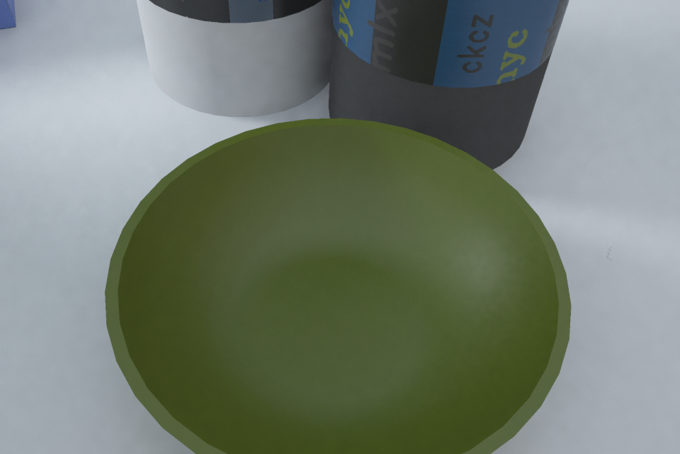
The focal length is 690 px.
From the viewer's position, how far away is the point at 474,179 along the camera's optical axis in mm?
201

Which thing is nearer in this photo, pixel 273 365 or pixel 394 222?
pixel 273 365

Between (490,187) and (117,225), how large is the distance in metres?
0.117

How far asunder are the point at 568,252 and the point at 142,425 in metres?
0.138

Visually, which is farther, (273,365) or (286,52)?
(286,52)

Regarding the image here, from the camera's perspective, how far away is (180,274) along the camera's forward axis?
19.0 cm

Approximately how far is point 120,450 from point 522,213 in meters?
0.122

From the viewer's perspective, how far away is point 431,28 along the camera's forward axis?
196 millimetres

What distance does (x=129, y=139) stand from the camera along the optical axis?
24.7 centimetres

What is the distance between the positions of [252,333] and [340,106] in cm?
9.2

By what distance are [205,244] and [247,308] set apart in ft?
0.073

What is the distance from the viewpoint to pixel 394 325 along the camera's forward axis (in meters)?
0.195

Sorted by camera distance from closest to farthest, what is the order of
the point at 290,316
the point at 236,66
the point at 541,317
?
the point at 541,317
the point at 290,316
the point at 236,66

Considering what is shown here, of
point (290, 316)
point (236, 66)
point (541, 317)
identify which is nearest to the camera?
point (541, 317)

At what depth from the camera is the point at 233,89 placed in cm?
24.8

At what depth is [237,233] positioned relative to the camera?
0.206 metres

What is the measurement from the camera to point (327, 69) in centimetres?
26.7

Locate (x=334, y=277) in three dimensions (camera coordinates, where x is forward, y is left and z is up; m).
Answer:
(0.205, 0.002, -0.015)

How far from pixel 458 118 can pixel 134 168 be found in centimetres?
11.1

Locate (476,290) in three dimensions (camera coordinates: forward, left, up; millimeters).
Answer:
(196, -39, -18)

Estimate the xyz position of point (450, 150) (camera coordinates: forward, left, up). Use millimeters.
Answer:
(204, -33, 23)

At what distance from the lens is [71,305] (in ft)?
0.654
